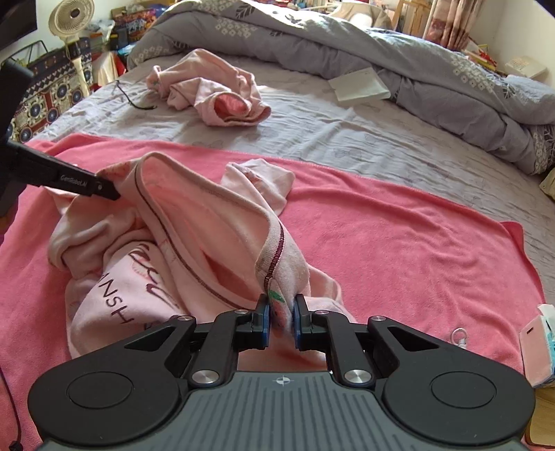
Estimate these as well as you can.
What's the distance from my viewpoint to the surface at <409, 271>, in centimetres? 30.1 cm
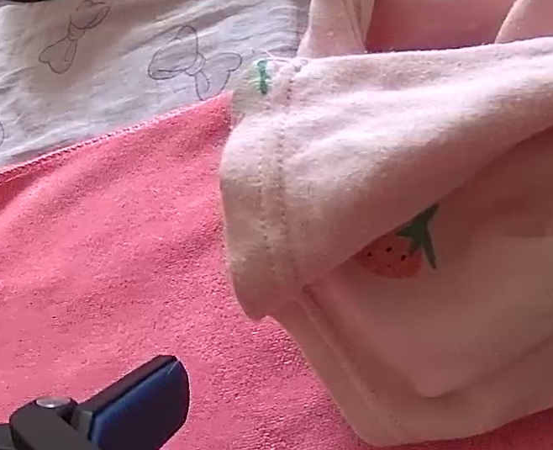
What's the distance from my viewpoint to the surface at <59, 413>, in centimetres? 10.3 cm
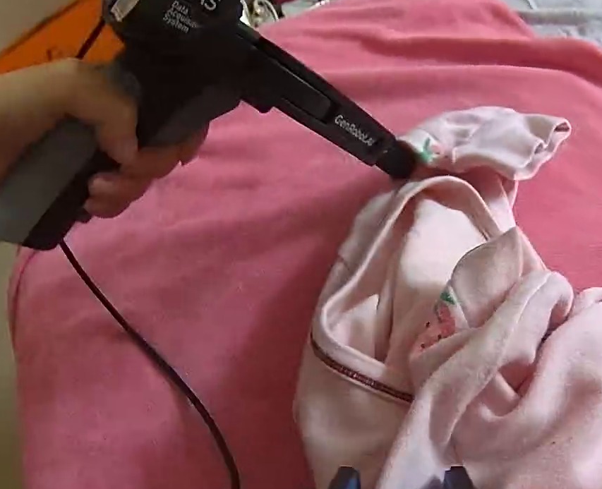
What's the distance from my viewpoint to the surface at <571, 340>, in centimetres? 14.2 cm
